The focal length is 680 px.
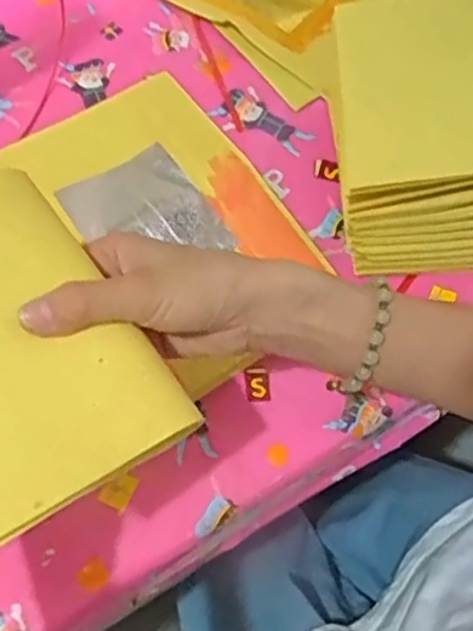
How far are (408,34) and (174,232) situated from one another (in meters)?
0.212

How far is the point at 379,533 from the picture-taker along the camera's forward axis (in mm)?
633

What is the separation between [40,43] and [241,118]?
0.584 ft

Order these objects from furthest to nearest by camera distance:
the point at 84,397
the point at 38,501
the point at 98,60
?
the point at 98,60 > the point at 84,397 > the point at 38,501

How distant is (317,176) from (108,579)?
1.023ft

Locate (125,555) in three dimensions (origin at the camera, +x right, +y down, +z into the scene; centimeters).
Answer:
(-6.4, 13.8, 39.3)

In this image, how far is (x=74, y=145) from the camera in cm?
49.5

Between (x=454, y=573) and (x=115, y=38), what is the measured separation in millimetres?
502

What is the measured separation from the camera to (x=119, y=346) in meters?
0.327

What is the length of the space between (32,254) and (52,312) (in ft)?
0.136

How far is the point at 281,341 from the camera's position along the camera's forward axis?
0.354 meters

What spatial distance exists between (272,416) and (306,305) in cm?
11.2

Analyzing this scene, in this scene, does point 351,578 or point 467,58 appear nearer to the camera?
point 467,58

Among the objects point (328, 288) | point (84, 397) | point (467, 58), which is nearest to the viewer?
point (84, 397)

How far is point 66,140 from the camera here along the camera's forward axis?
49.4 centimetres

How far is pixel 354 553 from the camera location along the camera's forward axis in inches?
25.08

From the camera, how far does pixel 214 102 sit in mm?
532

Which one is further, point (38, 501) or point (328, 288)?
point (328, 288)

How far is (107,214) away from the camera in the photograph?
0.471 meters

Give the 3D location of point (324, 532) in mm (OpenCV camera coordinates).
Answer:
(86, 211, 669)

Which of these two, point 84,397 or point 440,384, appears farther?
point 440,384

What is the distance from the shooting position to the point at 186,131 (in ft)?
1.658

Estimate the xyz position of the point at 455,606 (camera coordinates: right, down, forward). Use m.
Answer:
(0.158, 0.210, 0.497)
